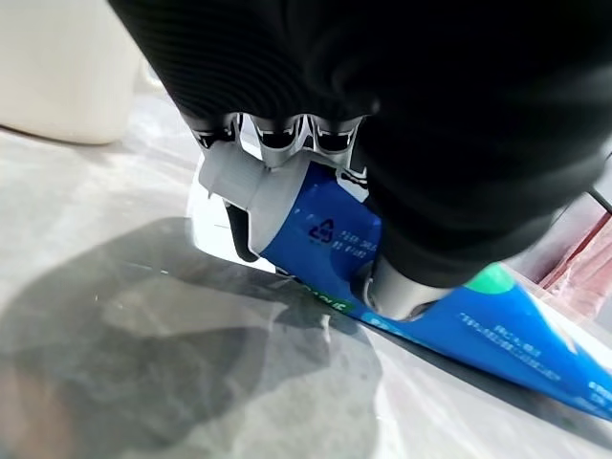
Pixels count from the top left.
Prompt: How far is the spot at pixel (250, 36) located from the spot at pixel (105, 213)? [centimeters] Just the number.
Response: 13.1

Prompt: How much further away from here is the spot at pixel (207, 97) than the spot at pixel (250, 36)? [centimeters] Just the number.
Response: 2.2

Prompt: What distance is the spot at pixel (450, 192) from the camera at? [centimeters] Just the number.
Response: 5.6

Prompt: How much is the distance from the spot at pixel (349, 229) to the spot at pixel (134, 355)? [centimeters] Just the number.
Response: 10.4

